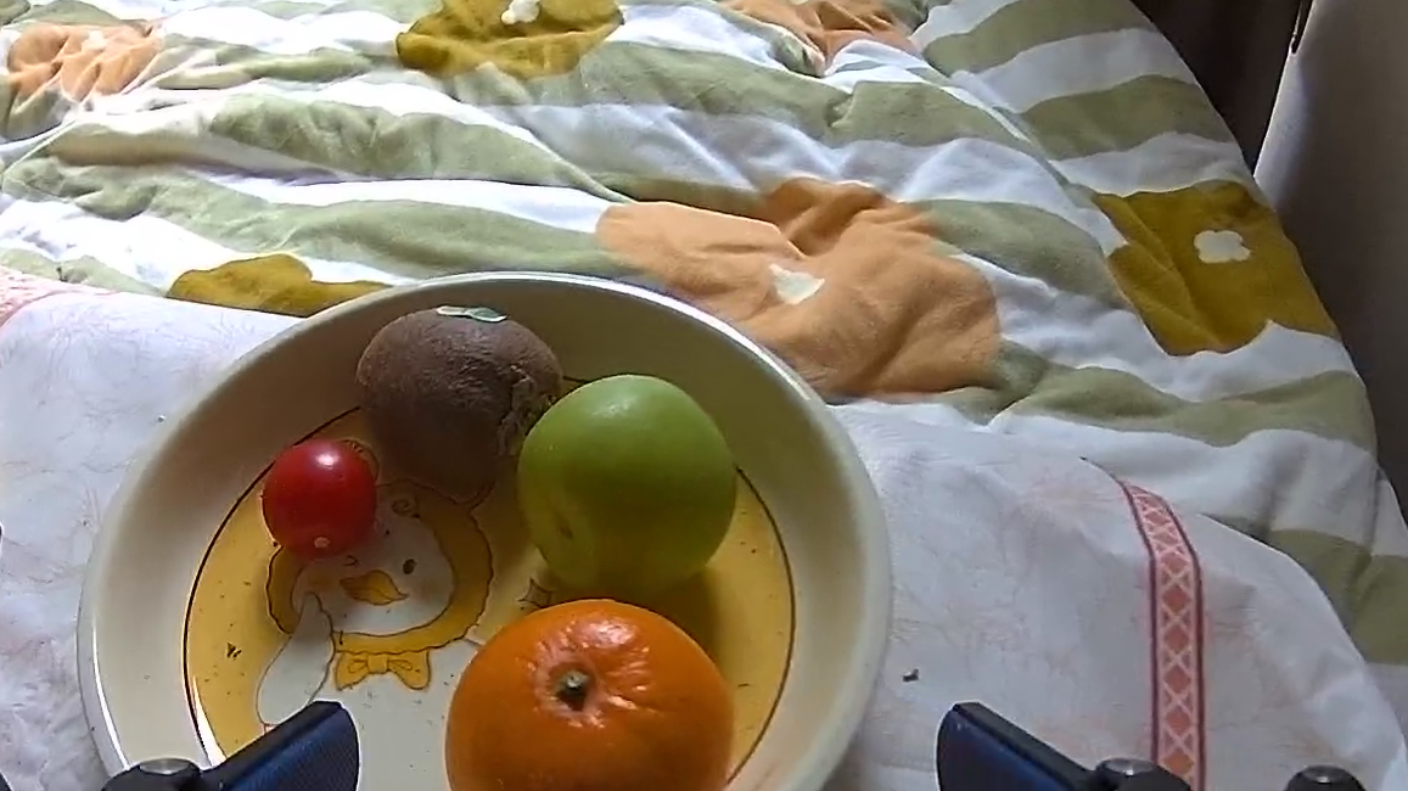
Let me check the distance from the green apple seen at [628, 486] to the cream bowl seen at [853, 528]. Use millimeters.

56 millimeters

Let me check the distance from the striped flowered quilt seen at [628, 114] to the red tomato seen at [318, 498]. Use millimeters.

575 millimeters

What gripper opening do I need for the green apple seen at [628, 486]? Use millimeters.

52 millimeters

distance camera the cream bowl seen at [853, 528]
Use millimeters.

213 millimeters

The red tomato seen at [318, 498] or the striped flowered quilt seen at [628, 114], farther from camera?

the striped flowered quilt

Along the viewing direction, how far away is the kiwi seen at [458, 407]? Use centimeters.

23.1 centimeters

